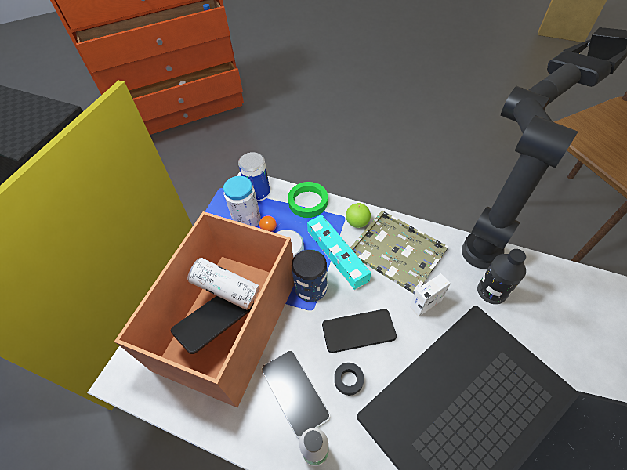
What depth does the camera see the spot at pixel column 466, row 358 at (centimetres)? ~80.2 centimetres
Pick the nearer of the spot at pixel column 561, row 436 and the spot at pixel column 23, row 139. The spot at pixel column 561, row 436
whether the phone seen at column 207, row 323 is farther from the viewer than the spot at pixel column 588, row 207 No
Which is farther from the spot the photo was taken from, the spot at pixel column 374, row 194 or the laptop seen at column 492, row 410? The spot at pixel column 374, row 194
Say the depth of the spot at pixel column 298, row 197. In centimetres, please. ~107.8 centimetres
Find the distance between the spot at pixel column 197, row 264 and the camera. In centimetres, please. ~76.4 centimetres
